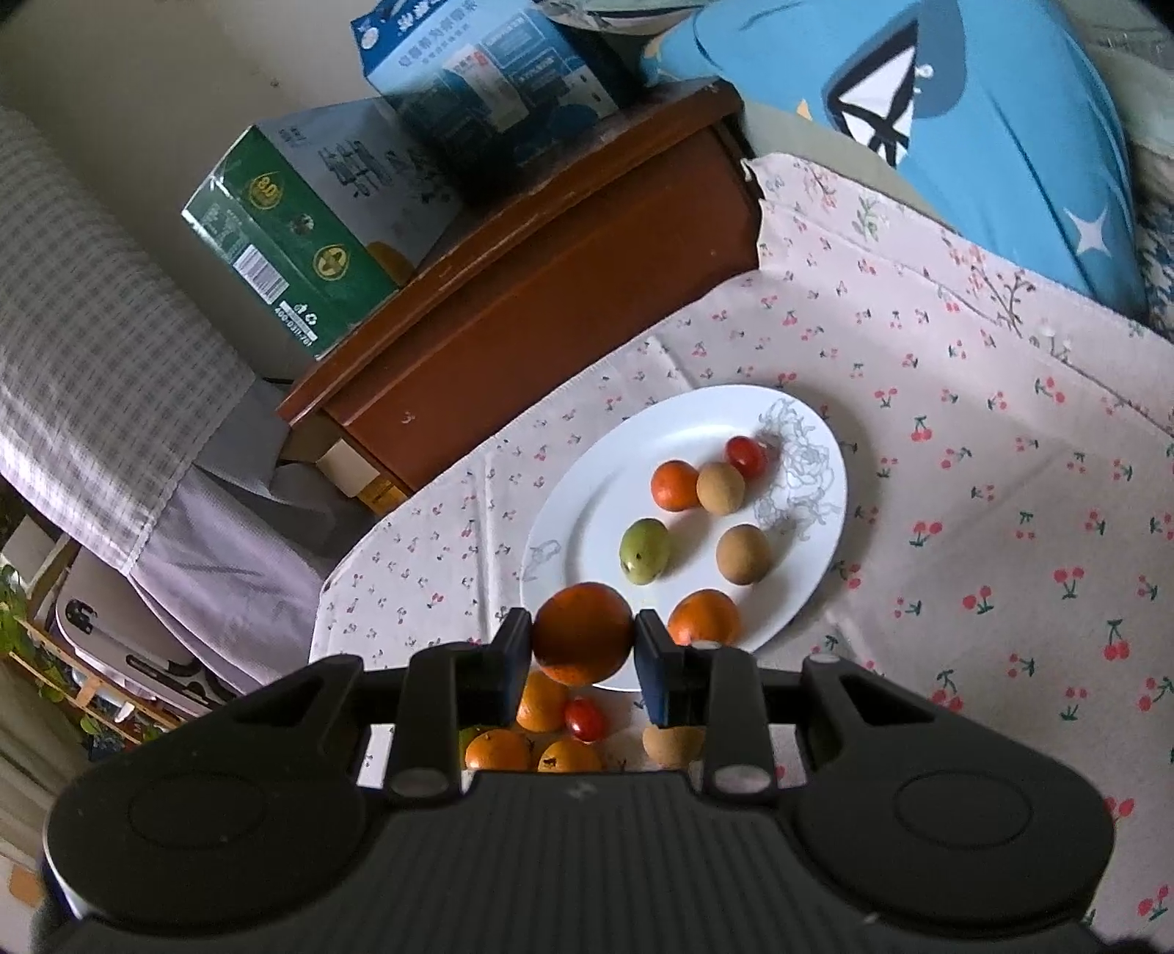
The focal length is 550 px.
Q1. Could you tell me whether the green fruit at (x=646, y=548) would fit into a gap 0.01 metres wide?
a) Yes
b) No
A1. b

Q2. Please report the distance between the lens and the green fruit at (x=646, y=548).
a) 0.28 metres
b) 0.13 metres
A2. a

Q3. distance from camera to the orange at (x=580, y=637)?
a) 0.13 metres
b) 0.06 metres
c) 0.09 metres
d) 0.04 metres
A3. a

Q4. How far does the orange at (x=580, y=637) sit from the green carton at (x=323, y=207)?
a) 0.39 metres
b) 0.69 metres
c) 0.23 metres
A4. a

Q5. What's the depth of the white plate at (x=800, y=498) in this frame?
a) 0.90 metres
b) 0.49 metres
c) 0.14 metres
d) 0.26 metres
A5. d

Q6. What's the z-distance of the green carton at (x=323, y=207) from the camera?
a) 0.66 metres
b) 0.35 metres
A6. b

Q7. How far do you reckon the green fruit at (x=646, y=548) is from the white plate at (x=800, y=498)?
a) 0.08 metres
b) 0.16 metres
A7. a

